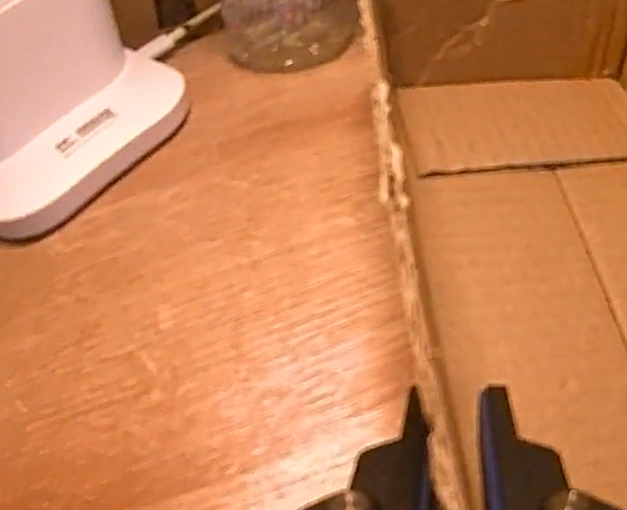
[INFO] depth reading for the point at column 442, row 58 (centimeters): 20.1
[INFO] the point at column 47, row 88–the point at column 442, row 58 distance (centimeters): 16.3
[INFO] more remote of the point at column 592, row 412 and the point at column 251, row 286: point at column 251, row 286
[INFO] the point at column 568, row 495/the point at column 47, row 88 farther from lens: point at column 47, row 88
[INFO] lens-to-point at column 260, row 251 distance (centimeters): 16.7
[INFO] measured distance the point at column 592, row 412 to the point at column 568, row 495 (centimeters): 6.3
